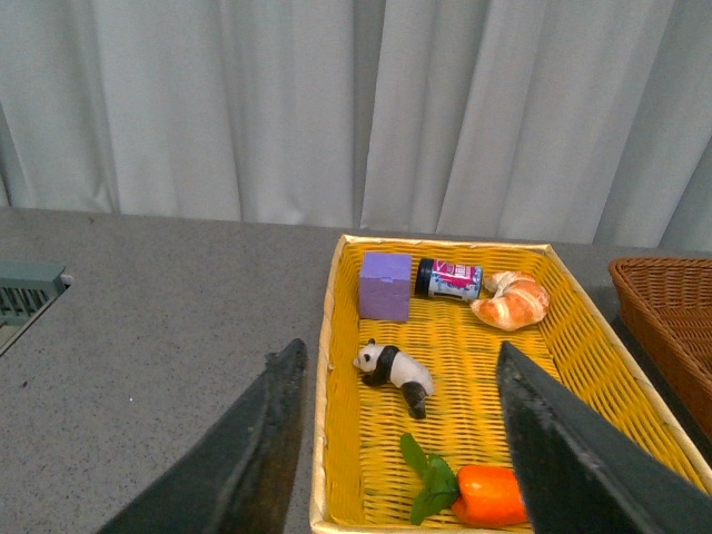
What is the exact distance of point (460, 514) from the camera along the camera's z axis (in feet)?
1.068

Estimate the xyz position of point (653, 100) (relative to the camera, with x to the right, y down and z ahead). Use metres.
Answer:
(0.432, -0.250, 0.637)

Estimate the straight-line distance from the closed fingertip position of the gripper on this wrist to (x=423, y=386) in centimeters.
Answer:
31.9

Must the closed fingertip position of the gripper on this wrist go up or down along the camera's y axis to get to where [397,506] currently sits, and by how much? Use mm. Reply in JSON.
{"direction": "down", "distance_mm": 161}

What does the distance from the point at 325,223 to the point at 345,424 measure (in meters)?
0.425

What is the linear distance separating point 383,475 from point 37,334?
41.4 cm

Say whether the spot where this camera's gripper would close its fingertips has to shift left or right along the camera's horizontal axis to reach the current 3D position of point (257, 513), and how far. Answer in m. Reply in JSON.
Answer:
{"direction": "left", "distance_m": 0.026}

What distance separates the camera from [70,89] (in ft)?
2.086

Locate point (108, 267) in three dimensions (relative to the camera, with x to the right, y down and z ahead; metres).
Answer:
(-0.341, -0.008, 0.608)

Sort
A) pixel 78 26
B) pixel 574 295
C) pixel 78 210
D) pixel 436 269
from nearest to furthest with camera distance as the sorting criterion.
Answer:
pixel 574 295 → pixel 436 269 → pixel 78 26 → pixel 78 210

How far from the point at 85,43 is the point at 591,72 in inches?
27.41

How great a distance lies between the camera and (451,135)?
655mm

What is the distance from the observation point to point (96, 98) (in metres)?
0.647

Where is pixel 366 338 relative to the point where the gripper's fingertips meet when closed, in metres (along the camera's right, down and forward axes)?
(0.002, 0.056, 0.402)

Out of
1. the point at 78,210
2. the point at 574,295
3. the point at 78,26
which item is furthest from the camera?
the point at 78,210

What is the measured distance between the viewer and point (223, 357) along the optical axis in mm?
477

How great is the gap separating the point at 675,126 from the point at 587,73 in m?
0.172

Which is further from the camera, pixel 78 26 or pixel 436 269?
pixel 78 26

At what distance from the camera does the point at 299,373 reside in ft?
0.290

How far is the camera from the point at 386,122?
619 millimetres

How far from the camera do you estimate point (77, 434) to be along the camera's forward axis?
389 mm

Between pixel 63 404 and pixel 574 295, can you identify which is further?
pixel 574 295

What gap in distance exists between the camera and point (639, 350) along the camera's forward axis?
51.9cm

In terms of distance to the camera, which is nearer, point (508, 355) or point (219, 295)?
point (508, 355)

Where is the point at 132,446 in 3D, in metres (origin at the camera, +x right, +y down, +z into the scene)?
(-0.193, 0.150, 0.381)

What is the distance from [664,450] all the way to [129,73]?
745 millimetres

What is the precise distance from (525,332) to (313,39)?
45.8 cm
